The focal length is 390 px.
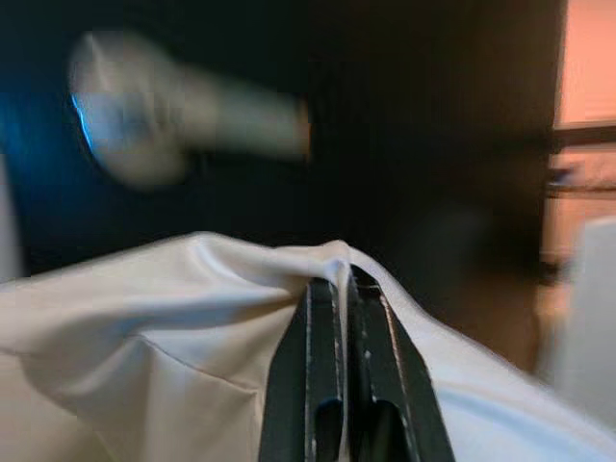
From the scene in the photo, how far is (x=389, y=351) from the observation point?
76 mm

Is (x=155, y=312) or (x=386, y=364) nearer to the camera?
(x=386, y=364)

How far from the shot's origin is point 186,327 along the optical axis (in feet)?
0.370

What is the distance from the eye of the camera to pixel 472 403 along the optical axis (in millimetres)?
101

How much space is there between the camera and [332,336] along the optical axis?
8.0 centimetres

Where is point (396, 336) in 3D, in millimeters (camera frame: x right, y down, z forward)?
(17, 22, 81)

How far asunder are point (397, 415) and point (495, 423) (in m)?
0.049

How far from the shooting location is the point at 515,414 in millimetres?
101

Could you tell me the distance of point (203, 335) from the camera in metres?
0.113

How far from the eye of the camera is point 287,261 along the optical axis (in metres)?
0.108

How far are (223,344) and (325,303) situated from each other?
40 mm

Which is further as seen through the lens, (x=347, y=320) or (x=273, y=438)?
(x=347, y=320)

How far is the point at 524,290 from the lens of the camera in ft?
2.792

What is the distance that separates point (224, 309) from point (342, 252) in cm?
3.8

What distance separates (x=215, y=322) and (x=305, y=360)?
46 mm

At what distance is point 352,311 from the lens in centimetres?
8.9

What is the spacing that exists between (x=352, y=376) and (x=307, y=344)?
0.011 metres

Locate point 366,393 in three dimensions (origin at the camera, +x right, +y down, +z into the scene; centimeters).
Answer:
(1.0, 2.9, 7.1)

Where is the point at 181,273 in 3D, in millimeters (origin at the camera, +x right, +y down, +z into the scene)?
(-38, 13, 115)
